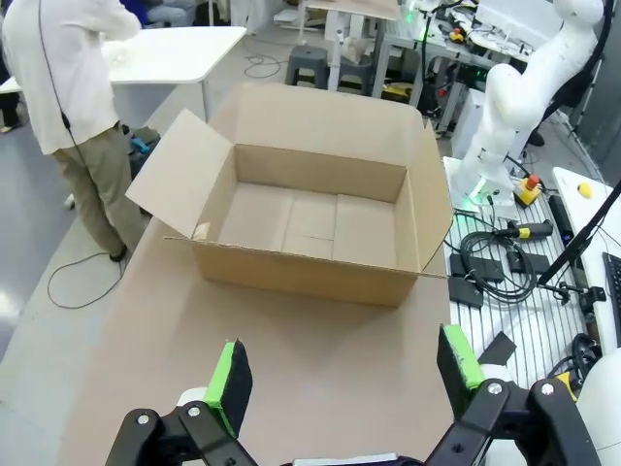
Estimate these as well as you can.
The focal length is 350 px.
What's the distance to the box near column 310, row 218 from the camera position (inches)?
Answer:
27.5 in.
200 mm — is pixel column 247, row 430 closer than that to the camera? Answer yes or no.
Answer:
No.
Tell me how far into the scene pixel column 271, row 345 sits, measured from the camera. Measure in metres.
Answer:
0.532 m.
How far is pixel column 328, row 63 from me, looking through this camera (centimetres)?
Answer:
248.0 cm.
